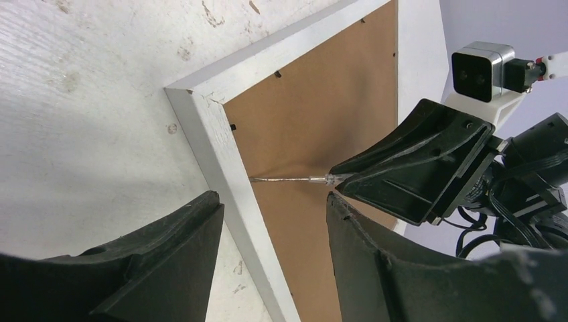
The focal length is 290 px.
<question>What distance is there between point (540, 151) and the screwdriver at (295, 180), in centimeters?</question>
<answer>Around 21.6 centimeters.</answer>
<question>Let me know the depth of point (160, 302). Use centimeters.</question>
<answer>It's about 7.7 centimeters away.</answer>
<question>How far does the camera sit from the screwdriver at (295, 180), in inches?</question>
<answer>Close to 10.2 inches.</answer>
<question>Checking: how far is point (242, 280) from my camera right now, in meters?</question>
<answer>It's 0.266 meters away.</answer>
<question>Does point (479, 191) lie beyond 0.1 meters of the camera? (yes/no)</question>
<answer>Yes</answer>
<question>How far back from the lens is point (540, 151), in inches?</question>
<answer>9.9 inches or so.</answer>
